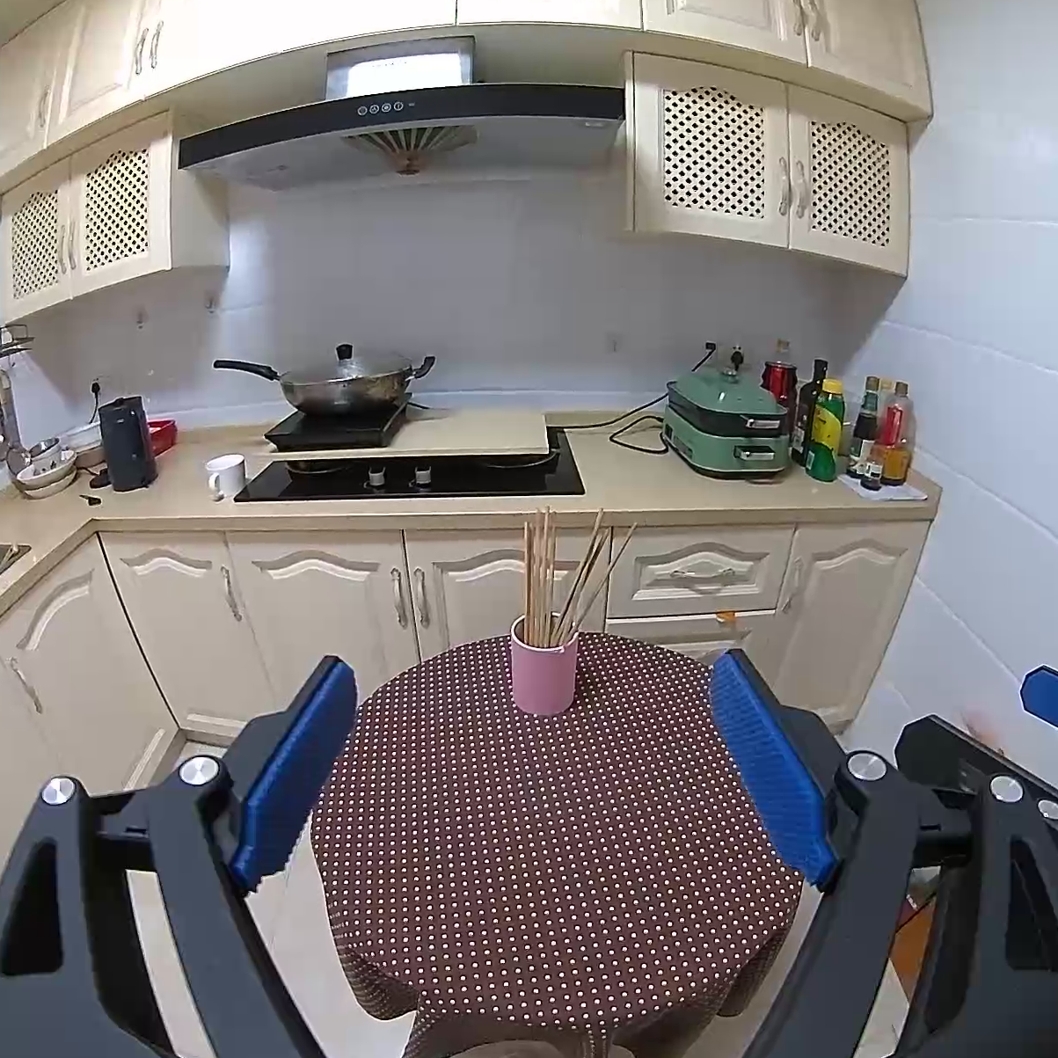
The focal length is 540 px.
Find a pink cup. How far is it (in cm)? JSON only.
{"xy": [541, 673], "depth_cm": 62.6}
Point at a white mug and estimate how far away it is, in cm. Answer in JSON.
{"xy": [223, 470], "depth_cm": 105.1}
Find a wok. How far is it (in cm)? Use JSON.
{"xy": [365, 383], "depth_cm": 110.5}
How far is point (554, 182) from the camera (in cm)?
125.0
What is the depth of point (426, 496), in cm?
107.1
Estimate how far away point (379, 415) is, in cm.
116.1
